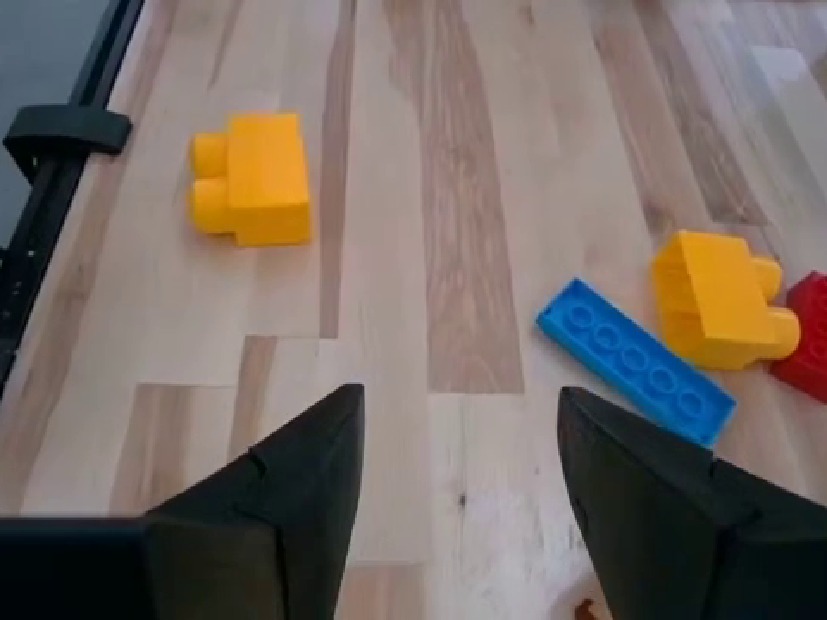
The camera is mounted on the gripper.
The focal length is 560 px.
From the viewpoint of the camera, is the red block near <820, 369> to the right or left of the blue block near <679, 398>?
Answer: right
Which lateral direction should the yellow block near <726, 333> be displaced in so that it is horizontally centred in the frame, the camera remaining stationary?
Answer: left
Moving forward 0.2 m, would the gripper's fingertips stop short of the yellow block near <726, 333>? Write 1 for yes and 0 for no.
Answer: 0
